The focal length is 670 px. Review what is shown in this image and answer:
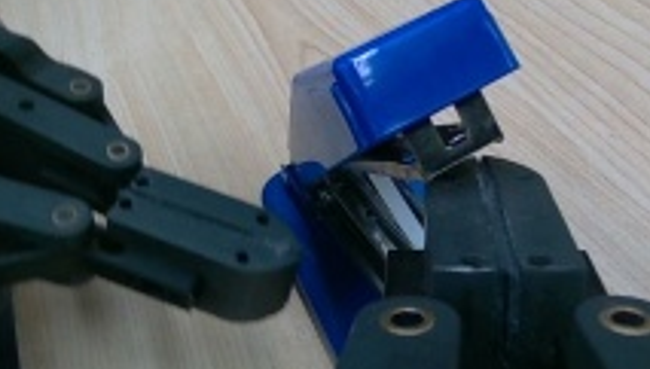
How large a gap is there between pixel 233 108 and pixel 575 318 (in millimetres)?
210

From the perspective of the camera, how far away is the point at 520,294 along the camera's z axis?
0.077 m

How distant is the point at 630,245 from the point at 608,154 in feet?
0.118

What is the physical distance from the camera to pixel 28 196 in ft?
0.462

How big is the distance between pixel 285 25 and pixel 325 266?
14.5 cm

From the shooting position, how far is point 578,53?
235mm

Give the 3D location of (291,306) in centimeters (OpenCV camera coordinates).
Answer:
(-0.9, 3.5, 19.3)

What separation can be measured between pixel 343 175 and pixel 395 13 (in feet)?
0.430

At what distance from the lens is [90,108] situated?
16.3cm

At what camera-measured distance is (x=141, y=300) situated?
0.210 meters

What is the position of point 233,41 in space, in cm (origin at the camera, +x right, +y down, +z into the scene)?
(-3.9, -6.3, 29.6)

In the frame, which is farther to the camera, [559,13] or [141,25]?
[141,25]

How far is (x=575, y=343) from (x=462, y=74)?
43mm

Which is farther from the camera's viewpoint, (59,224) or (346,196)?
(346,196)

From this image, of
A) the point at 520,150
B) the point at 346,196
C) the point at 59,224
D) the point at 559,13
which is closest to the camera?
the point at 59,224

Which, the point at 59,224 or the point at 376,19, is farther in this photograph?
the point at 376,19

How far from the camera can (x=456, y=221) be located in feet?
0.299

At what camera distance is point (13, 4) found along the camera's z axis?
1.208 feet

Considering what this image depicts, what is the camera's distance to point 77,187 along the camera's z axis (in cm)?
15.7

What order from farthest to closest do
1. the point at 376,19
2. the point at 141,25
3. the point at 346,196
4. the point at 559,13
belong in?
the point at 141,25 > the point at 376,19 > the point at 559,13 > the point at 346,196

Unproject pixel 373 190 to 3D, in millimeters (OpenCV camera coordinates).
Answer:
(13, 1, 165)

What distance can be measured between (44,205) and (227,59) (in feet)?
0.522

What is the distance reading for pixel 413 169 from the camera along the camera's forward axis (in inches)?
4.26
